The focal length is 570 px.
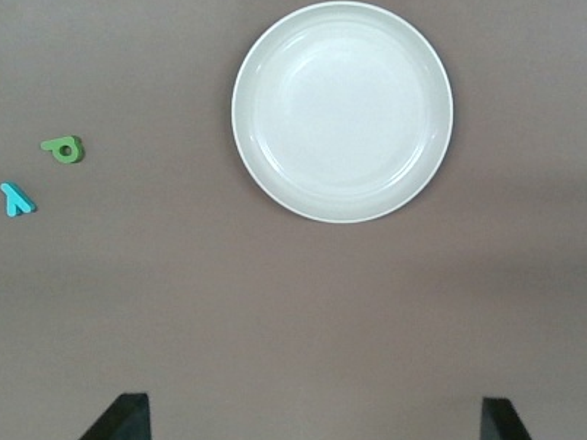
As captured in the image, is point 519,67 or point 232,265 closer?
point 519,67

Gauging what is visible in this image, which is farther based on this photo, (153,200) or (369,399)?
(369,399)

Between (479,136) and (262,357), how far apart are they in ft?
1.038

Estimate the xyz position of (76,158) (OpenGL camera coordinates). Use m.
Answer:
(-0.201, 0.058, -0.551)

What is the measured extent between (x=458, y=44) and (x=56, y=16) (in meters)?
0.362

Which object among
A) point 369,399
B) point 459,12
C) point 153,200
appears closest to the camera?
point 459,12

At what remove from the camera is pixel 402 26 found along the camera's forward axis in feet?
1.564

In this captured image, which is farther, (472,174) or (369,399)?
(369,399)

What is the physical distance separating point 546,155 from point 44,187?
1.590 feet

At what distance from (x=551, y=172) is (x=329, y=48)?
0.244m

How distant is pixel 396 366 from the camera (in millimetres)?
592

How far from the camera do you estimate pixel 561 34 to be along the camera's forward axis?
1.599 ft

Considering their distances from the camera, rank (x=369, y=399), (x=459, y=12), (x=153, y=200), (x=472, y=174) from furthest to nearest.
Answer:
(x=369, y=399) → (x=153, y=200) → (x=472, y=174) → (x=459, y=12)

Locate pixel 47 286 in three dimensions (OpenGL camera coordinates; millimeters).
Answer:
(-245, -66, -597)

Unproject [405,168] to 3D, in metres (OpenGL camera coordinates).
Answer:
(0.107, 0.049, -0.525)

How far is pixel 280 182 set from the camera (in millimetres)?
534

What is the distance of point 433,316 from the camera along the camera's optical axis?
57.3 cm

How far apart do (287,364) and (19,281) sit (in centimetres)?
28.3

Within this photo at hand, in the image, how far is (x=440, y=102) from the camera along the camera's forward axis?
0.496 m

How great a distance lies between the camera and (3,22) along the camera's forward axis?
1.730 feet

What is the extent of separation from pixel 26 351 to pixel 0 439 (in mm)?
114

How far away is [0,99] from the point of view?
1.796 feet

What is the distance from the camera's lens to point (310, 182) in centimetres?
53.9
